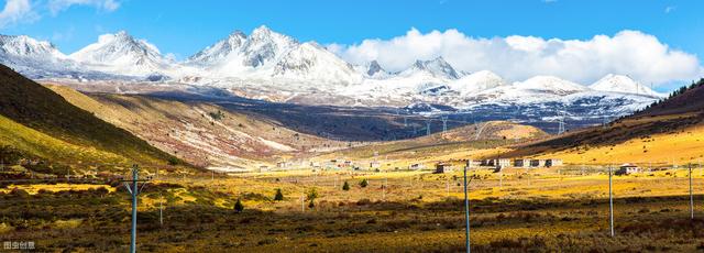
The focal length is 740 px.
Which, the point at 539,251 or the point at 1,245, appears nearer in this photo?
the point at 539,251

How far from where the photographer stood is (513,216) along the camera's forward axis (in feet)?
262

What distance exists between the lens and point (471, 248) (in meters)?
50.5

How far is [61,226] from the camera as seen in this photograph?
2931 inches

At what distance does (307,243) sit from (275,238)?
228 inches

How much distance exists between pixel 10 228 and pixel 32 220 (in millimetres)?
4445

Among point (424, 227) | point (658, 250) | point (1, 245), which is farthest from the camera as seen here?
point (424, 227)

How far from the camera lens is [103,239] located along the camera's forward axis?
61.6 metres

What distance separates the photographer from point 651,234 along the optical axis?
54156mm

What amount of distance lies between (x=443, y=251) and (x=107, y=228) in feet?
126

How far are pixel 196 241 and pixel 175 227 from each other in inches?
582

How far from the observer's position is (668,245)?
48156 mm

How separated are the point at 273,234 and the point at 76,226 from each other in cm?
2276

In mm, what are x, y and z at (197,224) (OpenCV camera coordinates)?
(-16288, 10375, 77500)

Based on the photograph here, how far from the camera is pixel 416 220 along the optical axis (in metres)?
78.9

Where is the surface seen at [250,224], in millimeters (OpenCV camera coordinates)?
(-10887, 10534, 78688)

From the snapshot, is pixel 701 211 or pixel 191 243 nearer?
pixel 191 243

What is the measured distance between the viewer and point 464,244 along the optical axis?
175 feet

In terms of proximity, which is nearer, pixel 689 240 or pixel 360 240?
pixel 689 240

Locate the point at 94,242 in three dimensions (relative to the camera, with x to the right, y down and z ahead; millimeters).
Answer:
(-20421, 9187, 58219)

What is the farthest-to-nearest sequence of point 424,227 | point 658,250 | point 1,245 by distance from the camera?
point 424,227, point 1,245, point 658,250

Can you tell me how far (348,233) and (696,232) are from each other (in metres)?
28.7

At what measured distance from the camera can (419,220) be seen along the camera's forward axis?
79.1m
